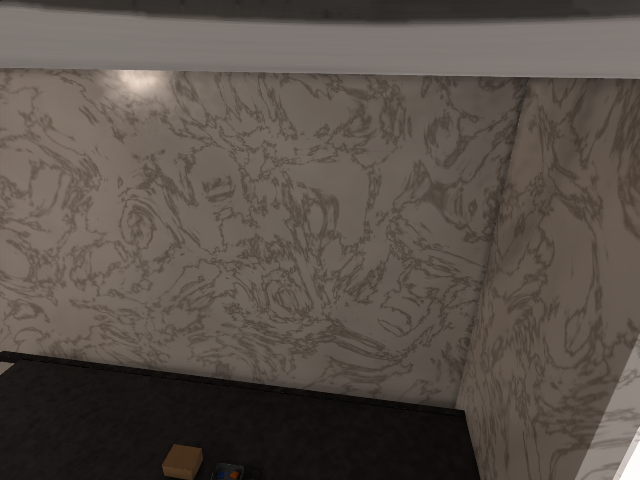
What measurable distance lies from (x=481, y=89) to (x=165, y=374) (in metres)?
2.08

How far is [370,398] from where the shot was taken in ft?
6.39

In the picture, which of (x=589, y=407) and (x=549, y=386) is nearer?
(x=589, y=407)

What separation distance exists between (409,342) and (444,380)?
307 mm

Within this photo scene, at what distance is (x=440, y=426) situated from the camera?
1.81m

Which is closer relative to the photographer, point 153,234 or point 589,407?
point 589,407

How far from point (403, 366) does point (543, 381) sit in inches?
38.06

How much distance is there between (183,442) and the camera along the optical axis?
5.612ft

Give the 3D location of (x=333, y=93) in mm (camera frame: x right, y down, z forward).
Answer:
(55, -593, 1518)

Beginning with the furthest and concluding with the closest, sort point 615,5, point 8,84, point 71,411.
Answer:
point 71,411, point 8,84, point 615,5

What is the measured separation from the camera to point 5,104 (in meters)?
1.75

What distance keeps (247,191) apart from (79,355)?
1632mm

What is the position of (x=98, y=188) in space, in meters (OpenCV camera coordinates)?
(-1.097, -0.255, 1.856)

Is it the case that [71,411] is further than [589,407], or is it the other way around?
[71,411]

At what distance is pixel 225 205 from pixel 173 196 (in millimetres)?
262

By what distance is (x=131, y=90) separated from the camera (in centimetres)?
163.6

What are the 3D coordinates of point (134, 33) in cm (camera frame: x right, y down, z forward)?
(-1.2, -1.3, 2.3)

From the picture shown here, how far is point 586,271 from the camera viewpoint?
36.69 inches

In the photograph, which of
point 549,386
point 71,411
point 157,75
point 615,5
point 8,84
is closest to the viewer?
point 615,5

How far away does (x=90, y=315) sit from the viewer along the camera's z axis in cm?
220.6

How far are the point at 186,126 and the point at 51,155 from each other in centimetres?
73.6

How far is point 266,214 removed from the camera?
1776mm

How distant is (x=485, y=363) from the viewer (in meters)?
1.63
